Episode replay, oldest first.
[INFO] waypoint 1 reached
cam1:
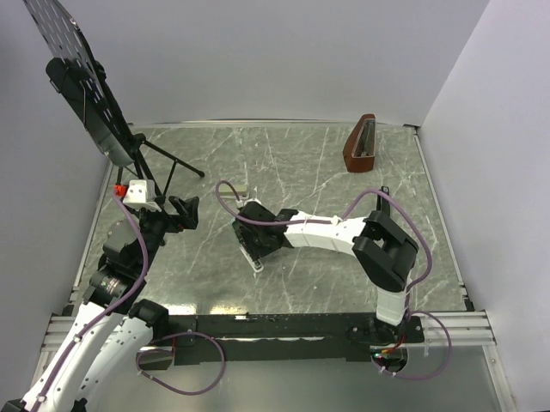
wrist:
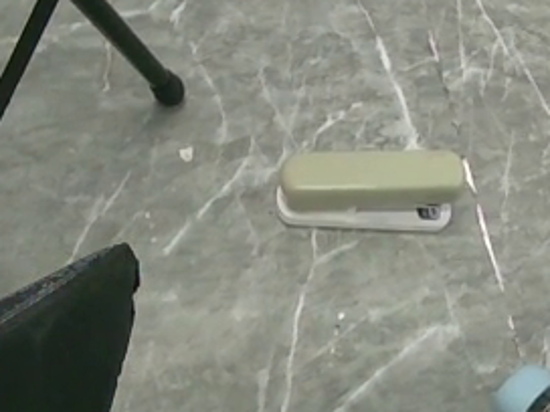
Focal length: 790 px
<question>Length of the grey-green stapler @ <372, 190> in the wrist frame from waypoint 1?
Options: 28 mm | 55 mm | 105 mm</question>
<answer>105 mm</answer>
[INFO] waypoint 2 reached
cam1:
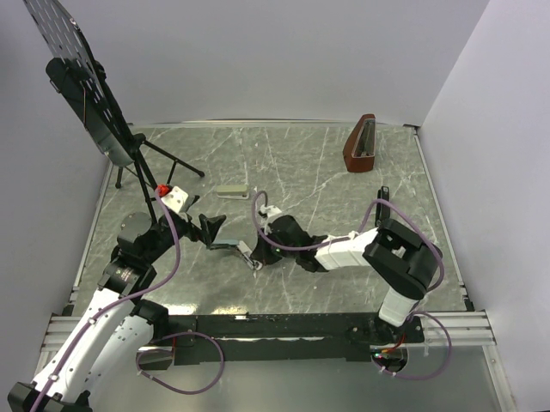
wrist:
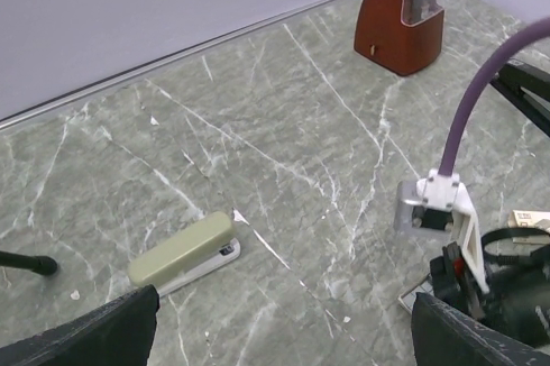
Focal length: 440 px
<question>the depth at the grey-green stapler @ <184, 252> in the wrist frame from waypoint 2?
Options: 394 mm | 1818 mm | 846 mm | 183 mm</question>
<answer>394 mm</answer>
